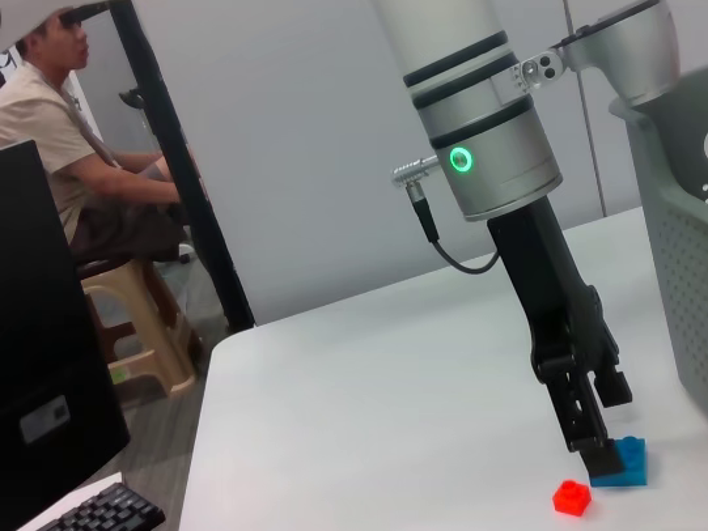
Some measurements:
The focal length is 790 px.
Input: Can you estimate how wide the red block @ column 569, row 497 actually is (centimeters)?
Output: 1.9
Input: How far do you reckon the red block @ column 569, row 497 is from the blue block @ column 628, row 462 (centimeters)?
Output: 4.2
